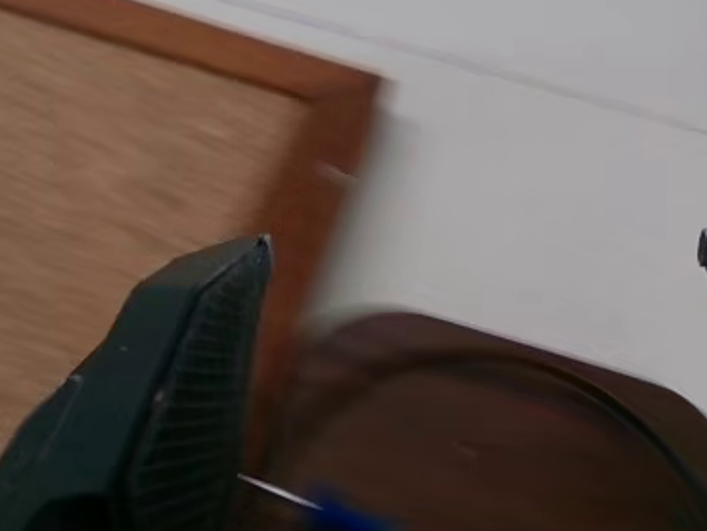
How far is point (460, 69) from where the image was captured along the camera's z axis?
0.749 ft

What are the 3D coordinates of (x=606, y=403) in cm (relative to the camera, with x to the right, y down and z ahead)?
(5.0, 2.7, 14.8)

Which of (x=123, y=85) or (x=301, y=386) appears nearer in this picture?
(x=301, y=386)

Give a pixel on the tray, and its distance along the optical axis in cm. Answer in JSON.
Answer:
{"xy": [615, 480], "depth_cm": 13.9}

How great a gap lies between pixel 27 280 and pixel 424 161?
0.097 metres

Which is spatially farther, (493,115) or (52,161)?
(493,115)

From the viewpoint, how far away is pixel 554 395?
14.7 centimetres

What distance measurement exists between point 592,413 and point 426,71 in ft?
0.388

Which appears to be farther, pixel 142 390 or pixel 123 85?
pixel 123 85

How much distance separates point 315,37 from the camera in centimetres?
22.3

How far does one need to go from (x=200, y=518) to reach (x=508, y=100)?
0.175m

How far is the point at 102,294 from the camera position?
14.4 centimetres

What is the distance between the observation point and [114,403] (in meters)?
0.066

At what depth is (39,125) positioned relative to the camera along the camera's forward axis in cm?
16.8

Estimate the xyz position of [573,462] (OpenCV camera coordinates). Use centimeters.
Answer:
(4.1, 3.6, 14.0)

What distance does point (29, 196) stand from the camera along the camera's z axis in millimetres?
156

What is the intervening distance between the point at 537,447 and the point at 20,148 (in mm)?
121

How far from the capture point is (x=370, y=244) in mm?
170
